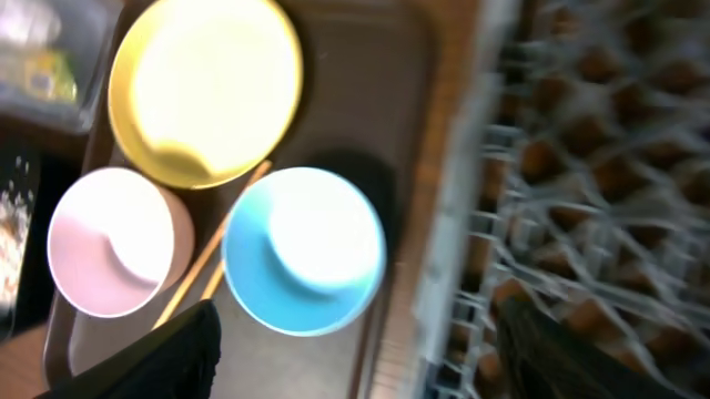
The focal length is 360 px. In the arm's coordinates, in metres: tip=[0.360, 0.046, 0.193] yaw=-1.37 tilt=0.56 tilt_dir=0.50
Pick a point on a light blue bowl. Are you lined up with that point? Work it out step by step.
Light blue bowl: at (304, 309)
Going straight down, the gripper lands at: (396, 267)
Offset right in the image: about -0.071 m
Offset up in the image: about -0.033 m
Image right, in the arm's axes = (cos(yaw), sin(yaw)) = (cos(-1.37), sin(-1.37)) = (0.199, -0.980)
Image up, in the arm's axes = (-sin(yaw), cos(yaw)) = (0.980, 0.199)
Move = offset right * image right + offset up * image up = -0.071 * (0.199, -0.980) + (-0.033) * (0.980, 0.199) = (-0.046, 0.063) m
Target = tip + move = (0.360, 0.046) + (-0.046, 0.063) = (0.314, 0.109) m
Length of the move = sqrt((-0.046)^2 + 0.063^2) = 0.078 m
Lined up (within 0.02 m)? 0.078 >= 0.02, so no
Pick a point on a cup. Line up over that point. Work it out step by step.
Cup: at (122, 231)
Going straight down, the gripper lands at: (396, 267)
Offset right in the image: about -0.249 m
Offset up in the image: about 0.026 m
Image right, in the arm's axes = (cos(yaw), sin(yaw)) = (cos(-1.37), sin(-1.37)) = (0.199, -0.980)
Image up, in the arm's axes = (-sin(yaw), cos(yaw)) = (0.980, 0.199)
Move = offset right * image right + offset up * image up = -0.249 * (0.199, -0.980) + 0.026 * (0.980, 0.199) = (-0.024, 0.249) m
Target = tip + move = (0.360, 0.046) + (-0.024, 0.249) = (0.336, 0.295) m
Length of the move = sqrt((-0.024)^2 + 0.249^2) = 0.250 m
Already lined up (within 0.02 m)? 0.250 >= 0.02, so no
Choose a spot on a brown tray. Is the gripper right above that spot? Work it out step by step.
Brown tray: at (368, 49)
Going straight down, the gripper lands at: (396, 267)
Offset right in the image: about -0.022 m
Offset up in the image: about 0.181 m
Image right, in the arm's axes = (cos(yaw), sin(yaw)) = (cos(-1.37), sin(-1.37)) = (0.199, -0.980)
Image up, in the arm's axes = (-sin(yaw), cos(yaw)) = (0.980, 0.199)
Move = offset right * image right + offset up * image up = -0.022 * (0.199, -0.980) + 0.181 * (0.980, 0.199) = (0.173, 0.058) m
Target = tip + move = (0.360, 0.046) + (0.173, 0.058) = (0.533, 0.104) m
Length of the move = sqrt(0.173^2 + 0.058^2) = 0.182 m
Lined up (within 0.02 m)? 0.182 >= 0.02, so no
